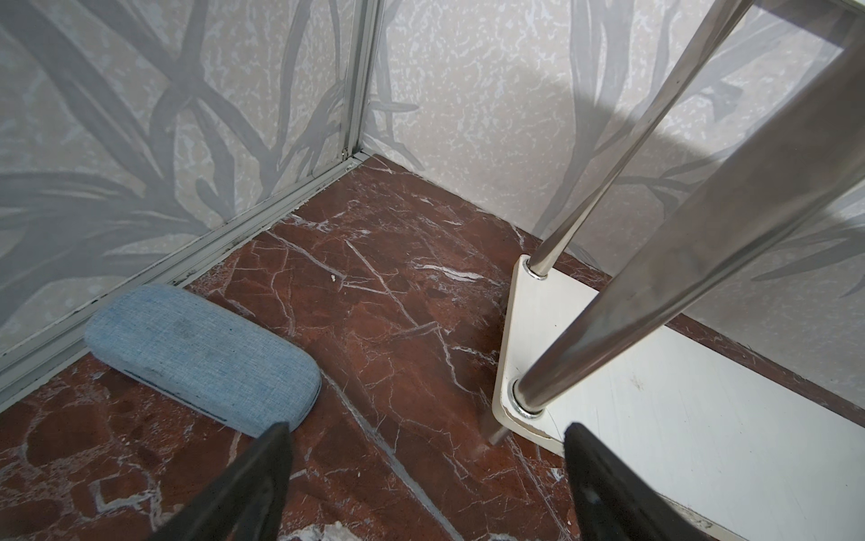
Quick question, how long is the grey-blue woven-fabric case? about 15.7 cm
For this image, determine the depth of the grey-blue woven-fabric case. about 20.8 cm
